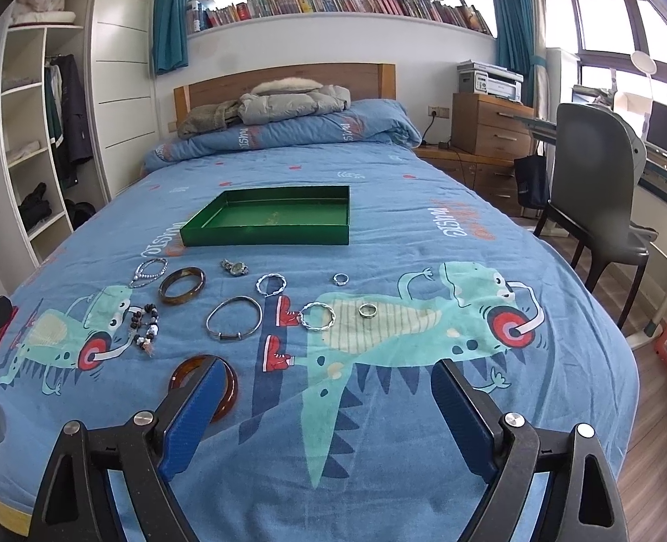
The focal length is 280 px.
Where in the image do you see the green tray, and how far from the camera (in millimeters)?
(272, 237), 448 millimeters

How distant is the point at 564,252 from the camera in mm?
1406

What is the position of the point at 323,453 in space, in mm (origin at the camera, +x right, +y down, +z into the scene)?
(-8, 151, 199)

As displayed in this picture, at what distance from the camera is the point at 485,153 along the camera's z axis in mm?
1555

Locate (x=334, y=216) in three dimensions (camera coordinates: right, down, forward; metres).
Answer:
(0.002, -0.107, 0.548)

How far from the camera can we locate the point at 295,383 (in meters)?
0.248

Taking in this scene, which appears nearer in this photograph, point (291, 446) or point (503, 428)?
point (503, 428)

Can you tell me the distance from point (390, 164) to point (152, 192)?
885 millimetres

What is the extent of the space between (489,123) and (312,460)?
195.7 cm

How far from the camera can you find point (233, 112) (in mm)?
1311

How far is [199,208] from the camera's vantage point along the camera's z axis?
63.3 centimetres

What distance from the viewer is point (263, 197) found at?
0.630 m

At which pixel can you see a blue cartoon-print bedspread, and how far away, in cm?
(414,207), 58.3 cm

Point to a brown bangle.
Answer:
(182, 285)

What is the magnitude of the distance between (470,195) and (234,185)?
0.675 m

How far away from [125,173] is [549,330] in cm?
208.9

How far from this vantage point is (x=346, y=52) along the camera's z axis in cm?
151.7

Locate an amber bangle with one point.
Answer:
[232,388]

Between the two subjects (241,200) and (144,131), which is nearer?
(241,200)

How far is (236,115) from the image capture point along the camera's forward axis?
1322 millimetres

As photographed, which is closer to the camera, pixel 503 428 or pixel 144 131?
pixel 503 428
